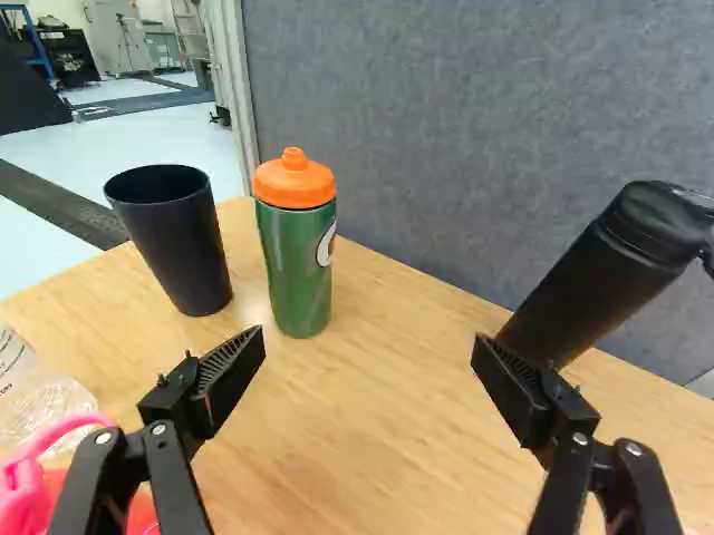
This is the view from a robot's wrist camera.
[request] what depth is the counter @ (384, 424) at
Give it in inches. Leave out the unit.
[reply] 11.2
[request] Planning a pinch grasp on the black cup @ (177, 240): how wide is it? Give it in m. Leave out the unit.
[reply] 0.087
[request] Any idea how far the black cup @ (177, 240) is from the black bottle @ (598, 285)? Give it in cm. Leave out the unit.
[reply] 38.9
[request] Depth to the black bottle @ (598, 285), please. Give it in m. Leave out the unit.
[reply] 0.219
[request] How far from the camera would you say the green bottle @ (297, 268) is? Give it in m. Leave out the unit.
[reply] 0.263
